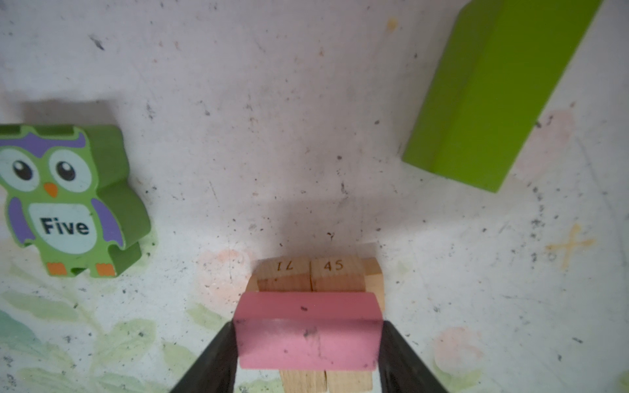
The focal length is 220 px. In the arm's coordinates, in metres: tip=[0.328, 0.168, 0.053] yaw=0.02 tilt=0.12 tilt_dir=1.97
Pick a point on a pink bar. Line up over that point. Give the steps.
Pink bar: pixel (308, 335)
Going straight down, the gripper lands at: (305, 334)
Offset right in the picture ≈ 0.001 m
Offset up in the picture ≈ 0.003 m
Picture right, in the arm's axes = (cos(yaw), sin(yaw)) = (cos(0.02), sin(0.02)) = (1.000, 0.020)
Picture up, in the arm's axes = (-sin(yaw), cos(yaw)) = (-0.020, 1.000)
Move = offset right · picture right + offset up · picture up = 0.001 · (1.000, 0.020) + 0.003 · (-0.020, 1.000) = (0.001, 0.003) m
New position = tip + move = (0.328, 0.168) + (0.001, 0.003) = (0.329, 0.171) m
Length of the move = √(0.001² + 0.003²) = 0.003 m
Already lined up (within 0.02 m)? 0.003 < 0.02, so yes
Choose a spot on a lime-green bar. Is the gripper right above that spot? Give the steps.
Lime-green bar: pixel (486, 98)
Going straight down, the gripper lands at: (305, 334)
Offset right in the picture ≈ 0.061 m
Offset up in the picture ≈ 0.087 m
Picture right, in the arm's axes = (cos(yaw), sin(yaw)) = (cos(0.02), sin(0.02)) = (1.000, 0.020)
Picture up, in the arm's axes = (-sin(yaw), cos(yaw)) = (-0.020, 1.000)
Move = offset right · picture right + offset up · picture up = 0.061 · (1.000, 0.020) + 0.087 · (-0.020, 1.000) = (0.059, 0.088) m
New position = tip + move = (0.328, 0.168) + (0.059, 0.088) = (0.387, 0.256) m
Length of the move = √(0.059² + 0.088²) = 0.106 m
Lined up (within 0.02 m)? 0.106 ≥ 0.02, so no
